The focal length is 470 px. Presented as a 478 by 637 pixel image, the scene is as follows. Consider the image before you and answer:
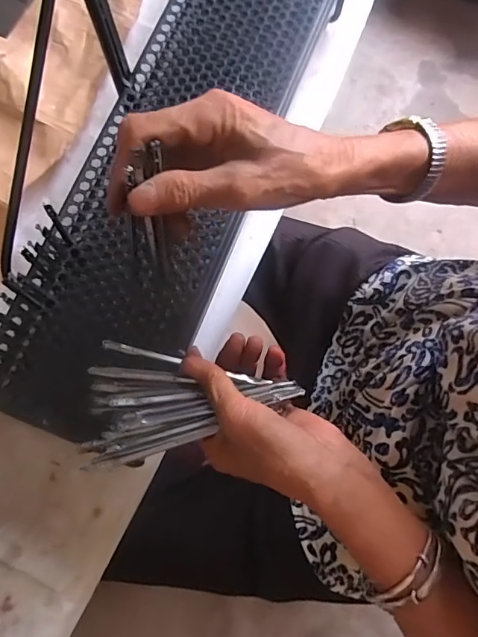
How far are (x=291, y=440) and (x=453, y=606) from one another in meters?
0.135

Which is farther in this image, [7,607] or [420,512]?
[7,607]

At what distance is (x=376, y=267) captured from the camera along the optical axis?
1.748 ft

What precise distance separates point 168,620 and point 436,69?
150.7 centimetres

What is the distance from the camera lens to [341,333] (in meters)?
0.542

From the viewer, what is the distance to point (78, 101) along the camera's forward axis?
0.506 metres

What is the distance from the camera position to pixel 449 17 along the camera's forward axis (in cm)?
128.6

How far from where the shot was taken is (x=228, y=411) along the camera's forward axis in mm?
325

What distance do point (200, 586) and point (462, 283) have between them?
16.41 inches

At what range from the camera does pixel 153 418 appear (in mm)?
341

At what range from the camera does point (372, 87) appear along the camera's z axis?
126.5 centimetres

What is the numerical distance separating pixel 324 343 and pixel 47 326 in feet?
1.010

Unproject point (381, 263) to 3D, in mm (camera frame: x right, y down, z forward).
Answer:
(160, -65, 536)

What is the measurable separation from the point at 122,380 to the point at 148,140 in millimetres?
182

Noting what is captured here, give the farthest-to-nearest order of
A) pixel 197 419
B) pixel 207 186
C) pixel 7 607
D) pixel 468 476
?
pixel 7 607, pixel 197 419, pixel 468 476, pixel 207 186

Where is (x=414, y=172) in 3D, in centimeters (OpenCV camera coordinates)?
(12.3, -10.5, 33.2)

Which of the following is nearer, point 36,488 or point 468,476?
point 468,476

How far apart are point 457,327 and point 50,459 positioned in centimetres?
36.7

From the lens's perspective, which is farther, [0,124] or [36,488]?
[0,124]

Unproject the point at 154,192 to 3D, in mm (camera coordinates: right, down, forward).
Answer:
(-47, -70, 257)

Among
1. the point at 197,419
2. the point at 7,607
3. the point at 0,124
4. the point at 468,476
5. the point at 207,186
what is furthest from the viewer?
the point at 0,124

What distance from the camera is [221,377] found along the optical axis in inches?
13.50

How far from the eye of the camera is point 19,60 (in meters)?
0.522
